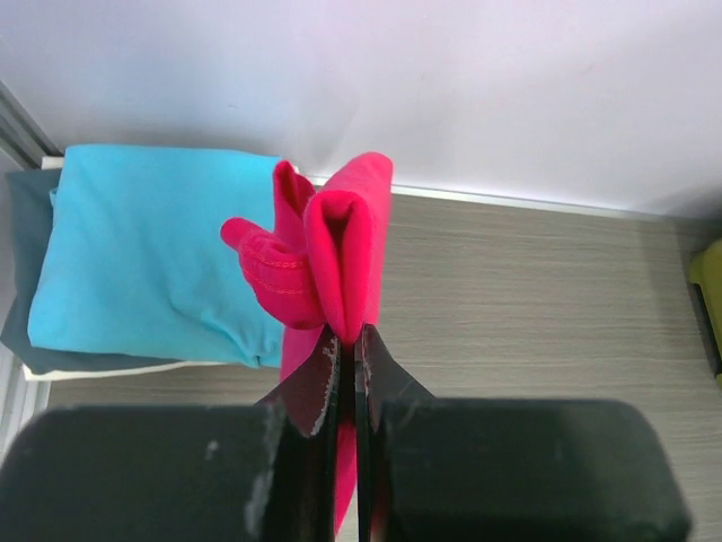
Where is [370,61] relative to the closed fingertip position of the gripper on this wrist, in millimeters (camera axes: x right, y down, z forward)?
(10, -194, 216)

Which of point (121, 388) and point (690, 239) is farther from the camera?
point (690, 239)

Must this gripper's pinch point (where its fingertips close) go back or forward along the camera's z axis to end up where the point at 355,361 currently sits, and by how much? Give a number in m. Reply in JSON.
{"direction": "back", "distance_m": 0.043}

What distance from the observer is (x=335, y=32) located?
335mm

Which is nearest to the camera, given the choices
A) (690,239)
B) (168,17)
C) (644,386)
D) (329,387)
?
(329,387)

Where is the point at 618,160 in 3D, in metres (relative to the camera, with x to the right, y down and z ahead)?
(0.303, -0.133, 0.519)

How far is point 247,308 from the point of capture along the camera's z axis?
0.405 metres

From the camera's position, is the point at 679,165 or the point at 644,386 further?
the point at 644,386

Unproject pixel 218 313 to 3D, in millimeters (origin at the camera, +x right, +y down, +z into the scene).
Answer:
(-129, 36, 396)

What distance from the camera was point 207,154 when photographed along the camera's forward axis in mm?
458

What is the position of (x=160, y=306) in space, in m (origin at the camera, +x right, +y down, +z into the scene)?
(-0.177, 0.029, 0.388)

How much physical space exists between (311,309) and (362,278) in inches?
0.84

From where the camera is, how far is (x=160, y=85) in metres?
0.391

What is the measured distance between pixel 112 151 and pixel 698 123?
59.4cm

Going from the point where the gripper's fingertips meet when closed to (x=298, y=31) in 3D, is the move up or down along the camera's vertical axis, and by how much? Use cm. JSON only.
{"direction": "up", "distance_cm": 20.2}

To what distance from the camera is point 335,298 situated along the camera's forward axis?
4.89 inches

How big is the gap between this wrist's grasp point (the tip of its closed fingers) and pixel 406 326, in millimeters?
382

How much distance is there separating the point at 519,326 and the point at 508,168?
0.196 metres

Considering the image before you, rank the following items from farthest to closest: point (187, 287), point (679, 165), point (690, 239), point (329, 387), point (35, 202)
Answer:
1. point (690, 239)
2. point (679, 165)
3. point (35, 202)
4. point (187, 287)
5. point (329, 387)

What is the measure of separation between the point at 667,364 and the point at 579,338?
13.7cm

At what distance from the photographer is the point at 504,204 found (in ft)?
1.969

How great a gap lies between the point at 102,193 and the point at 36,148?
4.49 inches

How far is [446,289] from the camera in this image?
0.548m

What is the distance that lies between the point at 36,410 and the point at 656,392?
0.719 meters

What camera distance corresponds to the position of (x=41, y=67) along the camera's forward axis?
1.211 ft

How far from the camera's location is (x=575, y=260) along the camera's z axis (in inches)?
23.68
